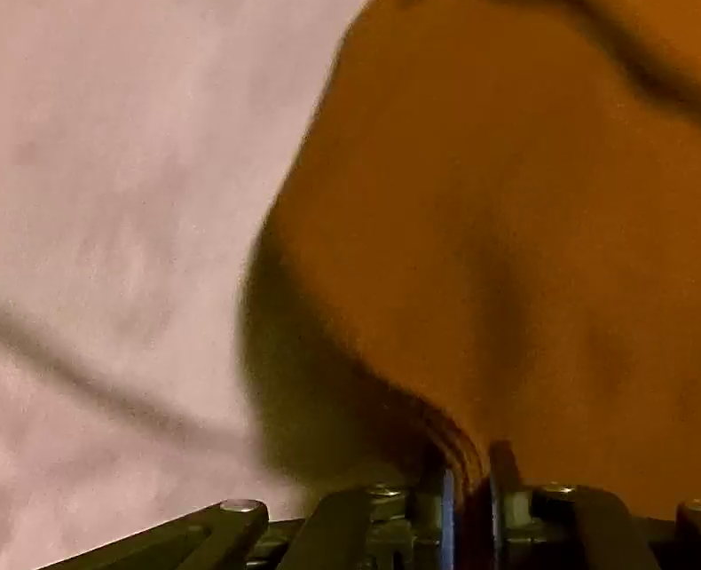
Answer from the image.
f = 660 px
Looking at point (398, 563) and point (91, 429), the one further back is point (91, 429).
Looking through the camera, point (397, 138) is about 22.5 centimetres away.
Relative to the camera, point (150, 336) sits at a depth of 17.0 centimetres.
